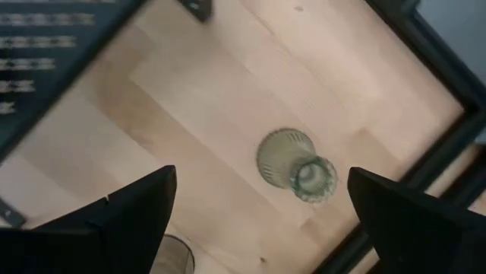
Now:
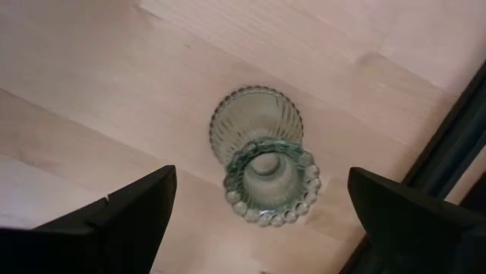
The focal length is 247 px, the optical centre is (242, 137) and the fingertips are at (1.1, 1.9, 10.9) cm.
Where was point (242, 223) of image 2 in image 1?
[259, 217]
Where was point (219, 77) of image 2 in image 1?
[274, 117]
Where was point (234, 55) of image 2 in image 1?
[288, 107]
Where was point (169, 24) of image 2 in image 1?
[258, 80]
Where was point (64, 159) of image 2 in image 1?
[157, 140]
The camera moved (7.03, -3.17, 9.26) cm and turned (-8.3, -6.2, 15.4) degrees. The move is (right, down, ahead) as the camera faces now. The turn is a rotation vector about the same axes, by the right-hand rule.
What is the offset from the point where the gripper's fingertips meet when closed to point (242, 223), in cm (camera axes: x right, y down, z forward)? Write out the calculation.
In image 1: (259, 217)
Lens distortion: small
Corrected for the turn = (259, 217) rotated by (8.3, 6.2, -15.4) degrees = (301, 170)
Parallax in x = 301 - 242 = 59 px
Pixels from centre = 301 - 242 = 59 px
Depth = (focal length × move right - pixels from centre × move ahead) / parallax = (247 × 7.03 - 59 × 9.26) / 59 = (1736.41 - 546.34) / 59 = 1190.07 / 59 = 20.2 cm
Right of the camera = (x - centre x) × depth / focal length = (242 - 242) × 20.2 / 247 = 0.0 cm
Down from the camera = (y - centre y) × depth / focal length = (223 - 137) × 20.2 / 247 = 7.0 cm
Offset = (right, down, depth) - fingertips = (0.0, 7.0, 20.2) - (1.1, 1.9, 10.9) = (-1.1, 5.1, 9.3) cm
Between the fingers? no
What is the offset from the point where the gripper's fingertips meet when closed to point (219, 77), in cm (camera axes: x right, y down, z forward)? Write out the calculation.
In image 1: (274, 117)
Lens distortion: small
Corrected for the turn = (274, 117) rotated by (8.3, 6.2, -15.4) degrees = (291, 68)
Parallax in x = 291 - 219 = 72 px
Pixels from centre = 291 - 242 = 49 px
Depth = (focal length × move right - pixels from centre × move ahead) / parallax = (247 × 7.03 - 49 × 9.26) / 72 = (1736.41 - 453.74) / 72 = 1282.67 / 72 = 17.8 cm
Right of the camera = (x - centre x) × depth / focal length = (219 - 242) × 17.8 / 247 = -1.7 cm
Down from the camera = (y - centre y) × depth / focal length = (77 - 137) × 17.8 / 247 = -4.3 cm
Offset = (right, down, depth) - fingertips = (-1.7, -4.3, 17.8) - (1.1, 1.9, 10.9) = (-2.8, -6.2, 6.9) cm
Between the fingers? no
